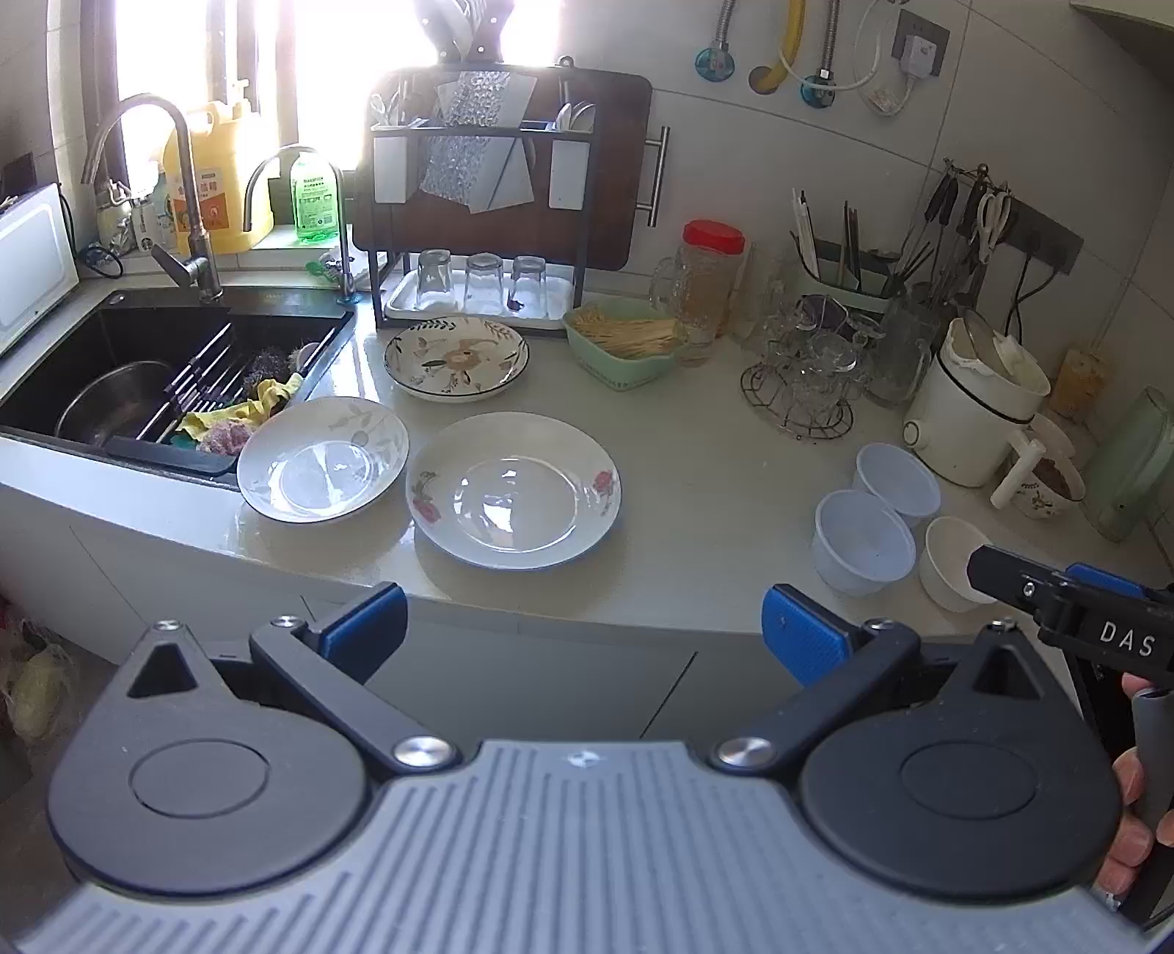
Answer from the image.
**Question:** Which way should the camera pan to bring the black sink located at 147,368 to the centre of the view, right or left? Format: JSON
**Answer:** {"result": "left"}

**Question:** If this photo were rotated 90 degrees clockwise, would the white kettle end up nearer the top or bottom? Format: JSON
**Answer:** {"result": "bottom"}

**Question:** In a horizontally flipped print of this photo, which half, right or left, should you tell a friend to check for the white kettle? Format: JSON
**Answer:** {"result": "left"}

